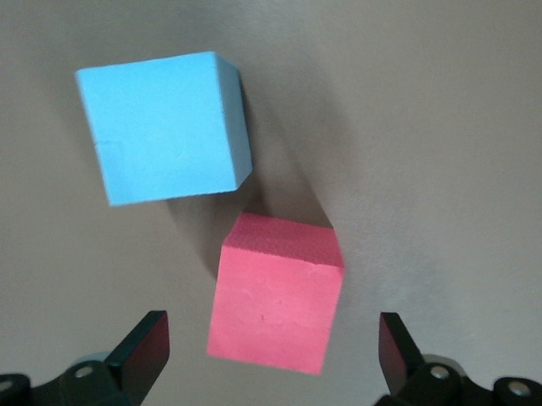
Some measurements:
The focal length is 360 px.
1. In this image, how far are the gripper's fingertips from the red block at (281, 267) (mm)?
30 mm
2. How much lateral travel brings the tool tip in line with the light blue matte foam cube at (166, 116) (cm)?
Left: 4.5 cm
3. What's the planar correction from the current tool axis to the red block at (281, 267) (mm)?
Right: 3 mm, up: 28 mm
